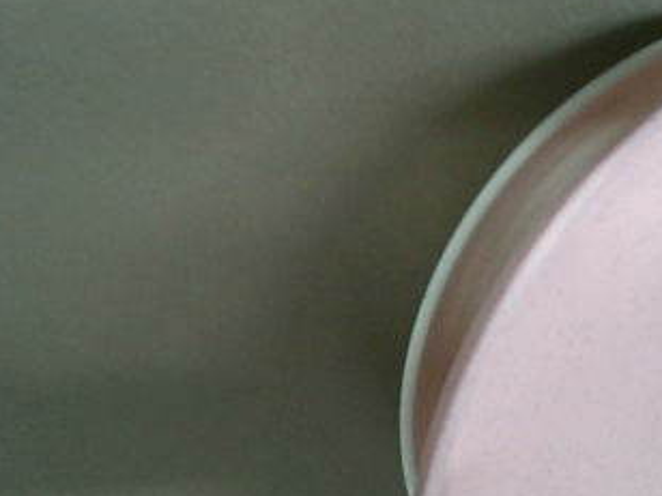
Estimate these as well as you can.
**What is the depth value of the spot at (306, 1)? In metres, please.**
0.193

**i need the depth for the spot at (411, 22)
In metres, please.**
0.194

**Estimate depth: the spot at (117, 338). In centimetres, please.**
21.8

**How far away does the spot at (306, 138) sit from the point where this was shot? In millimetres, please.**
202

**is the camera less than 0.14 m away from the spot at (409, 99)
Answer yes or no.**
No

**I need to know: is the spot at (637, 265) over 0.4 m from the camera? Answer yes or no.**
No

